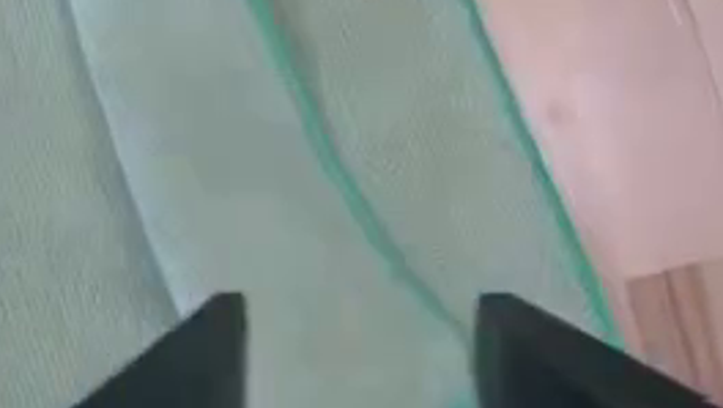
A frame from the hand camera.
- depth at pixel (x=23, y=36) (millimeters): 254
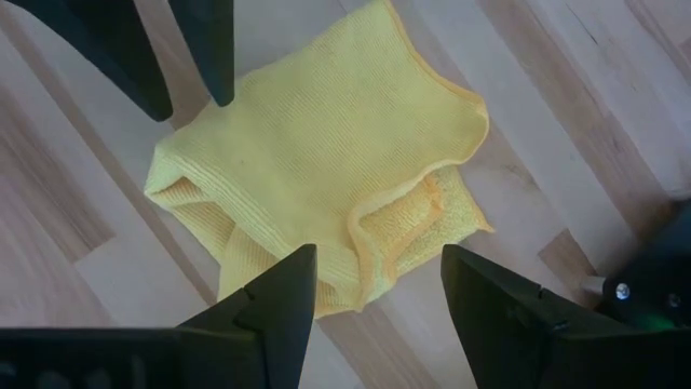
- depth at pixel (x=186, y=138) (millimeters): 169
